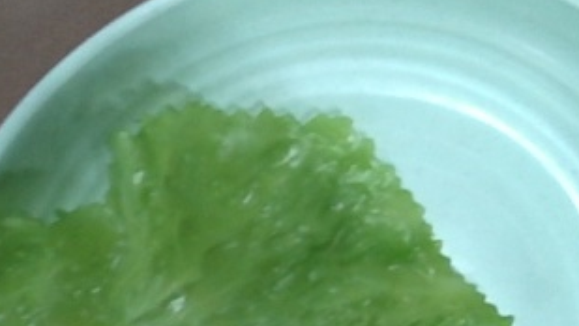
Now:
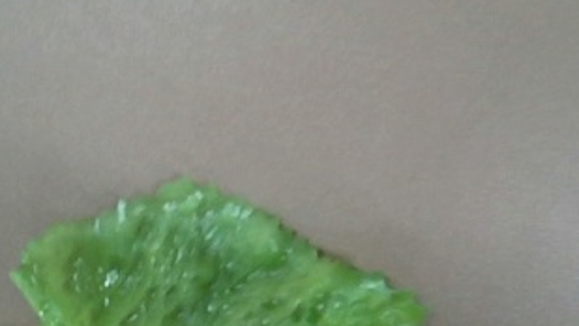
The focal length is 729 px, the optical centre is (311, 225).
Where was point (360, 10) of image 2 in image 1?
out of view
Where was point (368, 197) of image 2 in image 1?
out of view
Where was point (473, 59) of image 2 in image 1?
out of view
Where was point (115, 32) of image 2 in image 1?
out of view
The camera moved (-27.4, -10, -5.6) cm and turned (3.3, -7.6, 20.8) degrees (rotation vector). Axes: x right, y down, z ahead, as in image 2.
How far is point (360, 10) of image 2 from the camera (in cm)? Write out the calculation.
Same point in image 1: out of view, so can't triangulate
Estimated depth ≈ 20.5 cm
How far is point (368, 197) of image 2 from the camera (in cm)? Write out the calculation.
Same point in image 1: out of view, so can't triangulate
Estimated depth ≈ 21.3 cm
